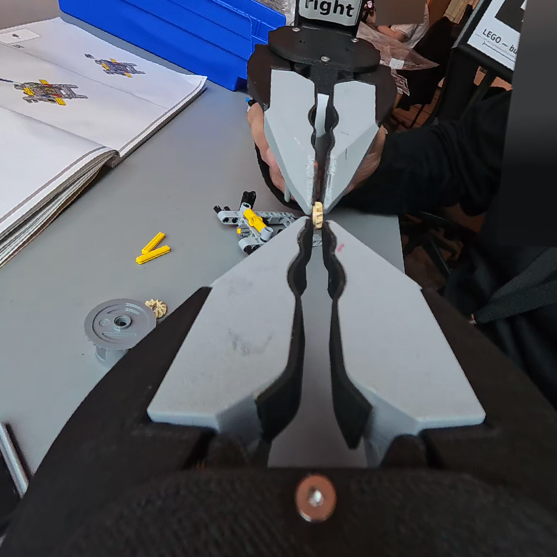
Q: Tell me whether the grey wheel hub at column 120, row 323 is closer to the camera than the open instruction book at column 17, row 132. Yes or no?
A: yes
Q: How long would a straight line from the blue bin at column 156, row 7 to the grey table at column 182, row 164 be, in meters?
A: 0.305 meters
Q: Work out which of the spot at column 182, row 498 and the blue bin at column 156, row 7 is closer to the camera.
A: the spot at column 182, row 498
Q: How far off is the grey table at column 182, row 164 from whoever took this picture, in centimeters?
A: 33.0 centimeters
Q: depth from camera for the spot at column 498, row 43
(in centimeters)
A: 67.7 centimeters
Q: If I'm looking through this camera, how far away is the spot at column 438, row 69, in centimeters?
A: 247.2 centimeters
